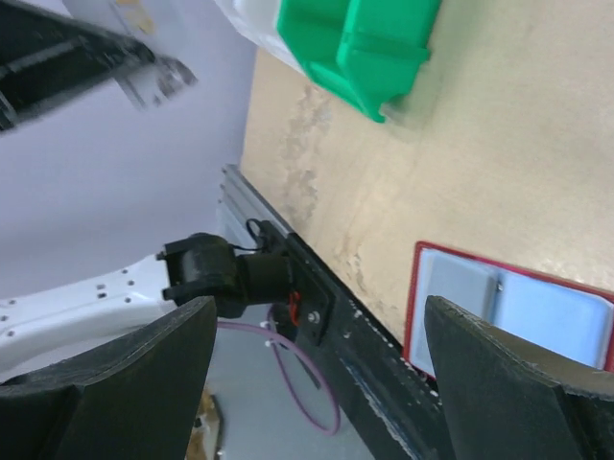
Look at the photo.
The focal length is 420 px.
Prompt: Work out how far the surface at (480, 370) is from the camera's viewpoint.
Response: About 0.092m.

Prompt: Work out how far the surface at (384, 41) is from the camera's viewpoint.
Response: About 0.294m.

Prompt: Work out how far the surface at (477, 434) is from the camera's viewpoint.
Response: About 0.094m.

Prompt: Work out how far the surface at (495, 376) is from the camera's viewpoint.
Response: About 0.084m.

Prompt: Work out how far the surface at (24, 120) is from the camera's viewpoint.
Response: About 0.231m.

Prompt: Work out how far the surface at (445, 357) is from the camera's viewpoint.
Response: About 0.119m.

